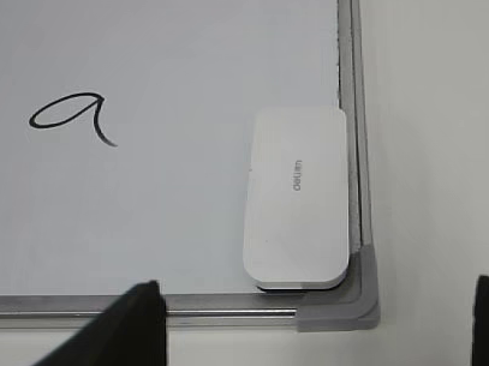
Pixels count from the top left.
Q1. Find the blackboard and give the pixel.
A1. (127, 208)

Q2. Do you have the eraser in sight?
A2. yes

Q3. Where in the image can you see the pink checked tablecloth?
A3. not in this picture

